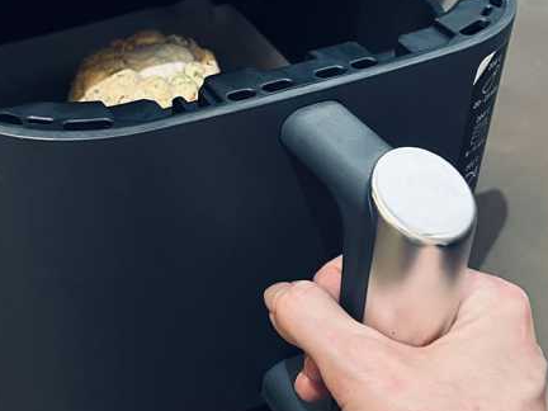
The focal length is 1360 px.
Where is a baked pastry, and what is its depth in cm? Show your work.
Position in the image: (145, 70)
Opposite edges: (71, 81), (215, 60)
Apparent span = sqrt((215 - 71)^2 + (81 - 60)^2) = 146 px
Real span ≈ 7.2 cm
Depth = focal length * real span / apparent span = 1360 * 7.2 / 146 = 67.1 cm
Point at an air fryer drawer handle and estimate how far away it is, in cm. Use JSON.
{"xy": [377, 258], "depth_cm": 45.7}
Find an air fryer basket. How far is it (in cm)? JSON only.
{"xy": [179, 179], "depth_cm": 50.6}
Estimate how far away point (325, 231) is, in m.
0.55
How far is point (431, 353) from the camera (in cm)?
48.0
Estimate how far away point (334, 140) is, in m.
0.48
